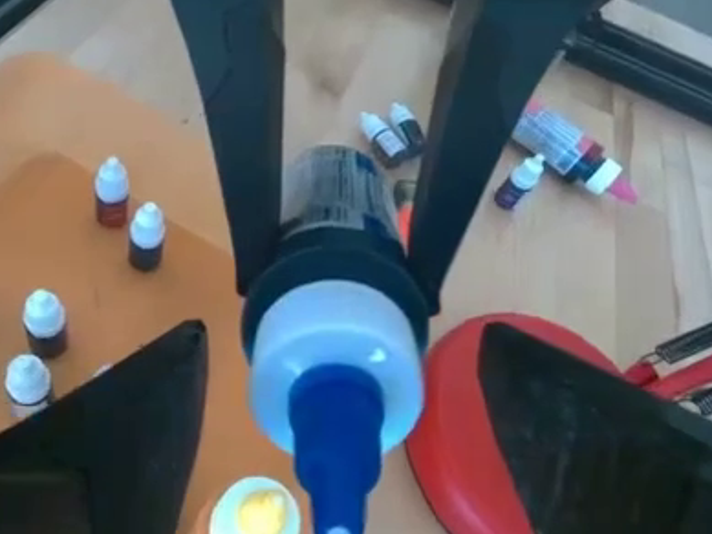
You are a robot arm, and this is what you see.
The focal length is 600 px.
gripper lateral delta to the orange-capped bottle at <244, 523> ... Left by 24 millimeters
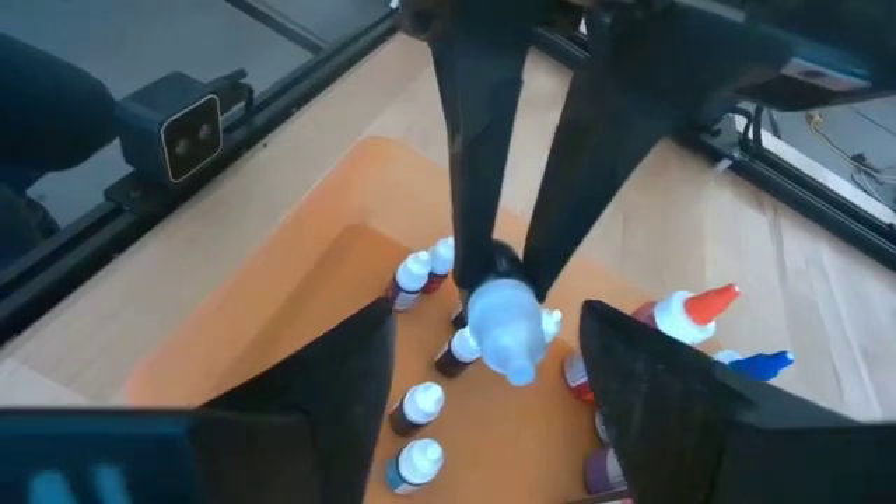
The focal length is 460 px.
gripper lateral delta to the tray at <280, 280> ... Left by 106 millimeters
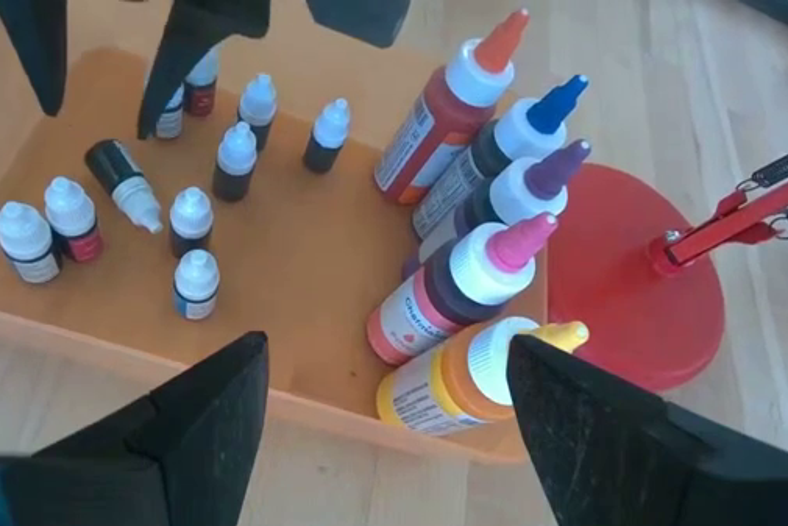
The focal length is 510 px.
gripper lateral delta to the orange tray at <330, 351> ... Left by 16 millimeters
